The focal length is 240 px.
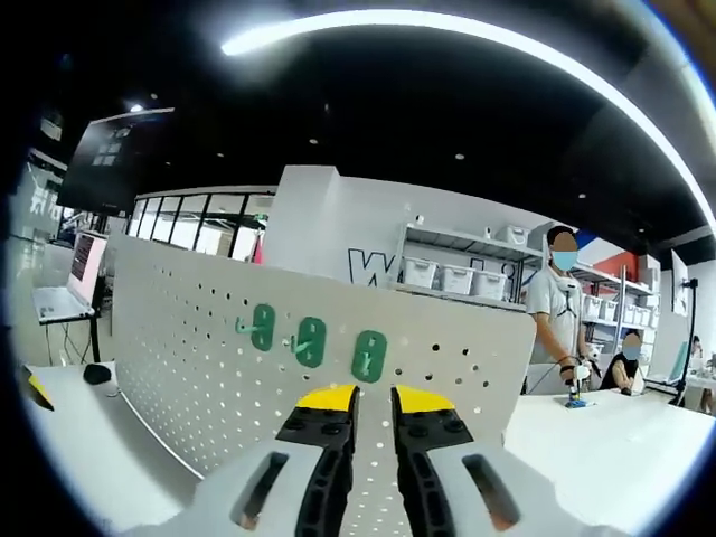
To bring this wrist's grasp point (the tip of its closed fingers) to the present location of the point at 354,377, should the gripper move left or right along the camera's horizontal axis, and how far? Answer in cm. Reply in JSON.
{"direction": "left", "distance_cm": 2.4}

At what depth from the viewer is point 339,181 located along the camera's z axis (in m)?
2.911

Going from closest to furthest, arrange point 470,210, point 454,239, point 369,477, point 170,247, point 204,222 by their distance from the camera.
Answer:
point 369,477, point 170,247, point 454,239, point 470,210, point 204,222

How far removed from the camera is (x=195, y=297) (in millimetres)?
223

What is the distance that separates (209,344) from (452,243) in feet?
7.817

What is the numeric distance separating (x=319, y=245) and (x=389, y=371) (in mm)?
2566

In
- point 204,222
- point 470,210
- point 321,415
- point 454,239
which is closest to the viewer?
point 321,415

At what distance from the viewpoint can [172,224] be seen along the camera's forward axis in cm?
396.8

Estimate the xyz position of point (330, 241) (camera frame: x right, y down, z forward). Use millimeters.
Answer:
(-460, -395, 2787)

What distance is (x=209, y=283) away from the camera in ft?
0.722

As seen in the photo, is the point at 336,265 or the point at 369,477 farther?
the point at 336,265

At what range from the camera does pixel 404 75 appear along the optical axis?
145.7 cm

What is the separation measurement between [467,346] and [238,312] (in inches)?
8.40

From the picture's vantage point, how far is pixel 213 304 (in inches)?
8.53

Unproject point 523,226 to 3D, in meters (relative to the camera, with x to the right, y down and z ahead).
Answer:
(1.959, -0.609, 2.531)

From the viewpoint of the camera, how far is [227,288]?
21.5 centimetres

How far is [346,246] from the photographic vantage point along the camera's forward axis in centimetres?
277.5

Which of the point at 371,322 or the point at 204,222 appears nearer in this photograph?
the point at 371,322

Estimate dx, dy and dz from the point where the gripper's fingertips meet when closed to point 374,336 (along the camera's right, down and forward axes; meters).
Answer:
(-0.007, -0.005, 0.060)

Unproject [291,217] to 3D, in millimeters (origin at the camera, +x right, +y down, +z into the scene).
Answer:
(-939, -685, 2708)

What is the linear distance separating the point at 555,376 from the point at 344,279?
2.297m

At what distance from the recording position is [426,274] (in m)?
2.060

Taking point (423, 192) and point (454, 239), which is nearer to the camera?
point (454, 239)

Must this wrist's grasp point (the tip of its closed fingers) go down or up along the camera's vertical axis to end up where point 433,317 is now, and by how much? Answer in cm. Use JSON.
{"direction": "up", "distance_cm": 2.1}

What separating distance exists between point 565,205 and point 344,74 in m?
3.149

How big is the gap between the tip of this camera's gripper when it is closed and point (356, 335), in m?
0.067

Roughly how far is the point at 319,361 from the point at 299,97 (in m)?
2.574
